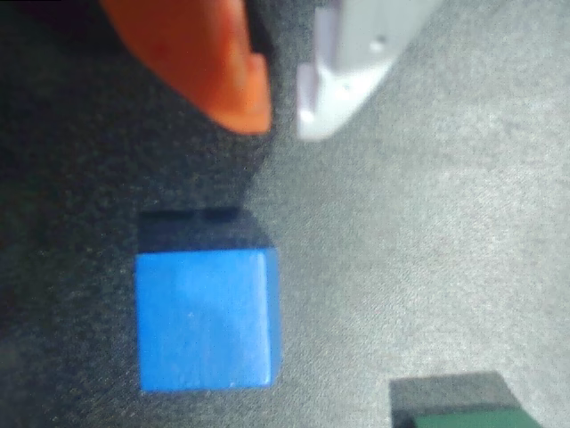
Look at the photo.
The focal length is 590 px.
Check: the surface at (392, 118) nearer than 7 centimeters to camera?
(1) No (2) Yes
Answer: (1)
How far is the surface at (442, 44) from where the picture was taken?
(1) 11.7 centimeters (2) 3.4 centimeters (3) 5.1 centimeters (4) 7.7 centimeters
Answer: (1)
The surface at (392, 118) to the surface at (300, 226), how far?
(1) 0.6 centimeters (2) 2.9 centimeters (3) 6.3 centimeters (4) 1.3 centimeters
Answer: (2)
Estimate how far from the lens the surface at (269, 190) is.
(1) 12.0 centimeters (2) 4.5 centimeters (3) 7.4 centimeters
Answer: (1)
